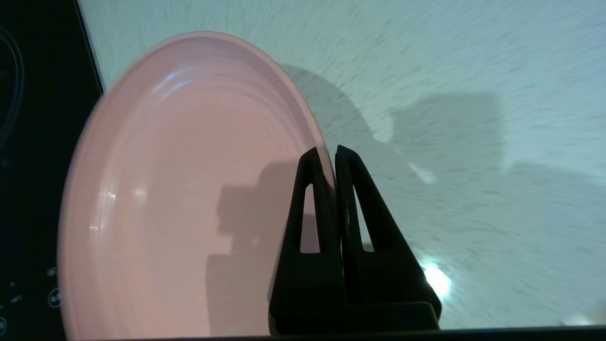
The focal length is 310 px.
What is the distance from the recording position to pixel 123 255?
197 millimetres

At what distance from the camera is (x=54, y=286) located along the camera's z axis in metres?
0.233

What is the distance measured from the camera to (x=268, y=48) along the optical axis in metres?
0.243

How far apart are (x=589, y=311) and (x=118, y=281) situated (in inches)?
10.60

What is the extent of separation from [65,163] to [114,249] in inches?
4.58

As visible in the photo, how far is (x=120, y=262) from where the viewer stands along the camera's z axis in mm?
196

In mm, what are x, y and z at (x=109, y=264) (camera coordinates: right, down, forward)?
(-124, 57, 195)

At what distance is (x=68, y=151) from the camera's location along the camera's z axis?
262 millimetres

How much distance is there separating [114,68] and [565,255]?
0.363 m

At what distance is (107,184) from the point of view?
20.4 cm

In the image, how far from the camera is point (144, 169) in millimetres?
201

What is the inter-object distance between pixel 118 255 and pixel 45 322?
9.4cm

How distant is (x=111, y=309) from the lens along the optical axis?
0.187 meters

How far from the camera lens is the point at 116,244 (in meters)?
0.199

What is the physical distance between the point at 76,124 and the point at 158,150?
0.429ft

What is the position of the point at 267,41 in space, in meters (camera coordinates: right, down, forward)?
(-0.029, -0.106, 0.245)

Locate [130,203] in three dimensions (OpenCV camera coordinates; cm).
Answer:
(-11.5, 1.9, 20.3)

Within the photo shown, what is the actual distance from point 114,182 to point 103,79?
13.0cm
